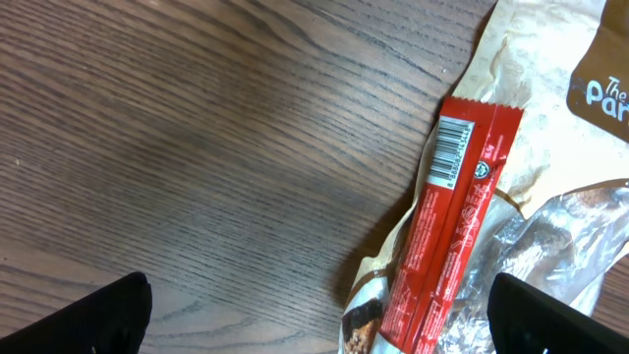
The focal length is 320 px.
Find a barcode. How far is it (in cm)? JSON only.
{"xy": [455, 129], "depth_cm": 14.9}
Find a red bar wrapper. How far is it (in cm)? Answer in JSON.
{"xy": [473, 150], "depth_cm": 14.5}
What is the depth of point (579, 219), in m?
0.154
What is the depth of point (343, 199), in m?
0.168
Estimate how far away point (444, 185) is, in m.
0.150
